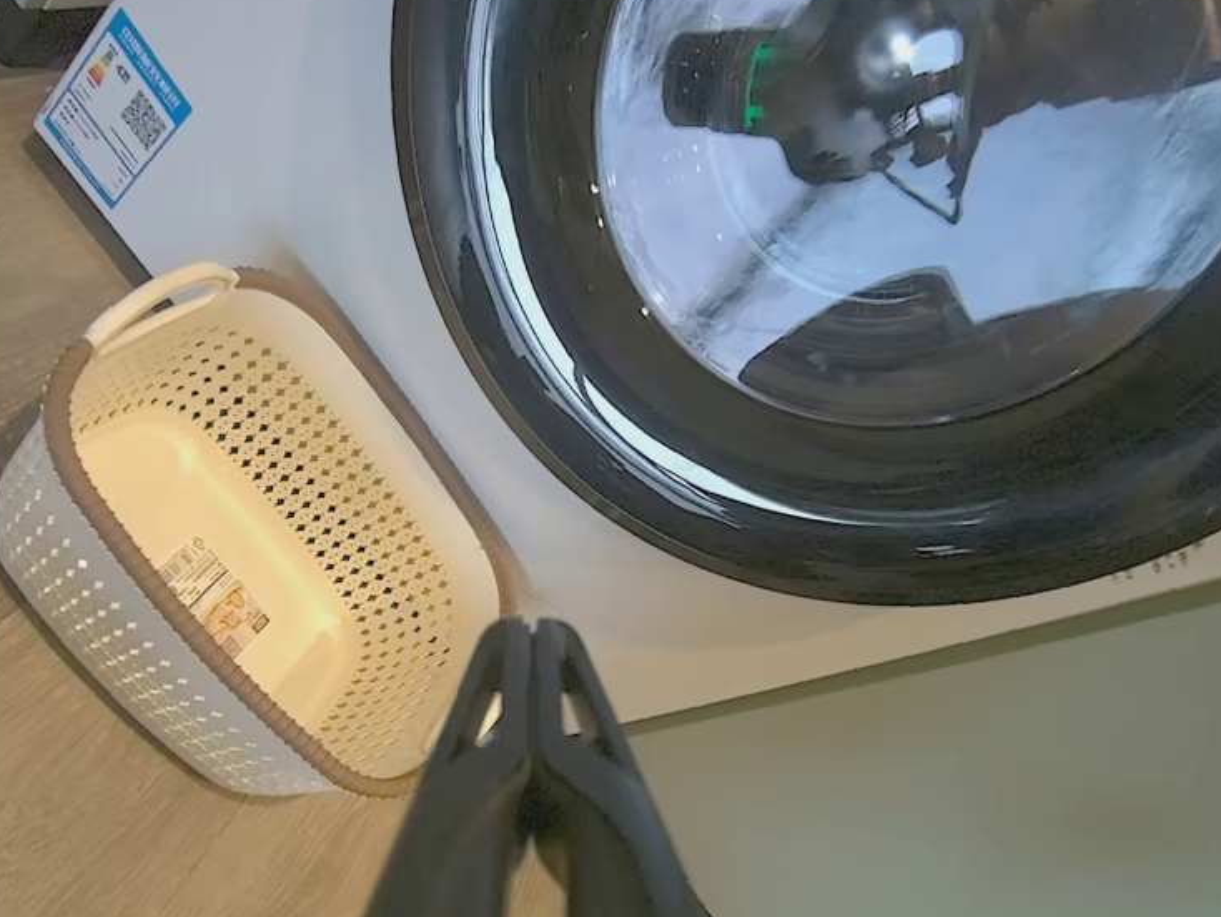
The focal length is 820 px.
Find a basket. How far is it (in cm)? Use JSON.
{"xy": [245, 536], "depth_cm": 58.3}
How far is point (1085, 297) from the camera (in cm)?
37.9
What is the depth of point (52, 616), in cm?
44.3
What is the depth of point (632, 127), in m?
0.420
